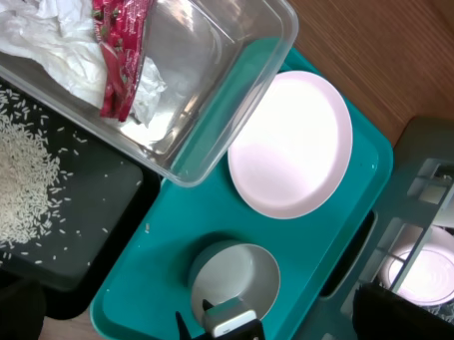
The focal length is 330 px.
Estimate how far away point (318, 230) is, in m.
0.48
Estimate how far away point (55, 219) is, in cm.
34.7
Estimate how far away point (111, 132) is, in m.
0.32
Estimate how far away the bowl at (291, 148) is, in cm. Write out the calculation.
True size ≈ 18.3 cm
Edge pixels: (256, 209), (334, 88)
Size in the image = √((334 − 256)² + (209 − 88)²) = 144 px
Distance from the camera = focal length × true size ÷ size in the image = 330 × 18.3 ÷ 144 = 41.9 cm
